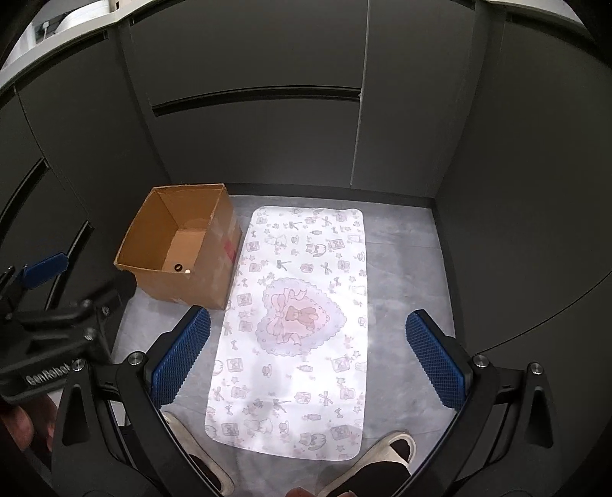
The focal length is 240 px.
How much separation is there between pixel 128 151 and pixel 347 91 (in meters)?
0.715

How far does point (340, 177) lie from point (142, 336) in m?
0.853

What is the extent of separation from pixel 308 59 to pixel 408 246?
601 millimetres

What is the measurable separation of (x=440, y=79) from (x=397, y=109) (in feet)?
0.542

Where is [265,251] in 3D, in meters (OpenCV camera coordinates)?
(-0.124, 0.001, 0.790)

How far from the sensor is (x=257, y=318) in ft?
2.258

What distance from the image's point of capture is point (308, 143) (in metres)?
0.665

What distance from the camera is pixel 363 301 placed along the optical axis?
0.621 metres

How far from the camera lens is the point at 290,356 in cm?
59.7

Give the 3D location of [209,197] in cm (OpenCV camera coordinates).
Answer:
(-28.3, -16.5, 67.2)

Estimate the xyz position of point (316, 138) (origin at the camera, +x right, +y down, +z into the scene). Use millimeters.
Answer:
(43, -337, 647)

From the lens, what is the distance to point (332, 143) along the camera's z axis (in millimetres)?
659

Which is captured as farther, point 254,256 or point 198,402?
point 254,256

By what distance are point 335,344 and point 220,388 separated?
0.367m

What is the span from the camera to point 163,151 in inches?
27.61

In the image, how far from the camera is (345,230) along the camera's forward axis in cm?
77.8

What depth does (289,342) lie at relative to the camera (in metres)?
0.621

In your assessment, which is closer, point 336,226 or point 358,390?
point 358,390

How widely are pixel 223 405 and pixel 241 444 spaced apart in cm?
13.4

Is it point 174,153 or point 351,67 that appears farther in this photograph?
point 174,153

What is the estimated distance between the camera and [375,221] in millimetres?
759
